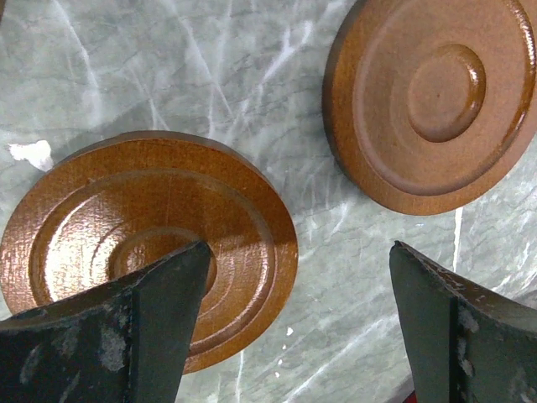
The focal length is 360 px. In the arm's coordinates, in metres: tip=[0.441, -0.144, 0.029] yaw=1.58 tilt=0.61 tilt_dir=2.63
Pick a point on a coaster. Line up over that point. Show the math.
Coaster: at (155, 191)
Where the gripper would land: (290, 237)
Offset right in the picture ≈ -0.051 m
Offset up in the picture ≈ 0.026 m
Picture right, in the arm's axes = (cos(yaw), sin(yaw)) = (cos(1.58), sin(1.58)) = (-0.009, 1.000)
Picture up, in the arm's axes = (-sin(yaw), cos(yaw)) = (-1.000, -0.009)
Move = offset right * picture right + offset up * picture up = -0.051 * (-0.009, 1.000) + 0.026 * (-1.000, -0.009) = (-0.026, -0.051) m
Goal = tip + move = (0.441, -0.144) + (-0.026, -0.051) = (0.415, -0.195) m
Length of the move = sqrt((-0.026)^2 + (-0.051)^2) = 0.057 m
Already lined up (within 0.02 m)? 0.057 >= 0.02, so no
